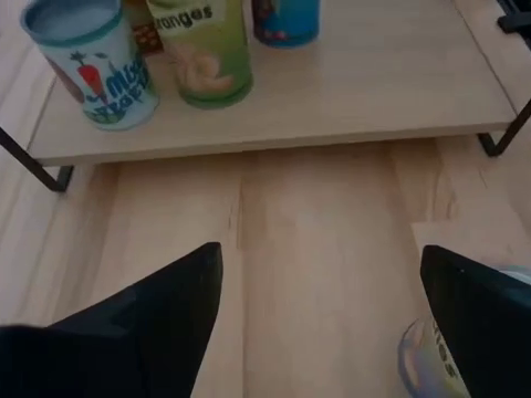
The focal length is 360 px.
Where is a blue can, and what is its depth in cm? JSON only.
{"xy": [287, 18], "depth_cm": 32.4}
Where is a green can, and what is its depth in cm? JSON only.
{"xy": [200, 23], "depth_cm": 24.3}
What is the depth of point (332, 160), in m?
0.334
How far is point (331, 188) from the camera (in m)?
0.317
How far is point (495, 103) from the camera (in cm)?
30.7
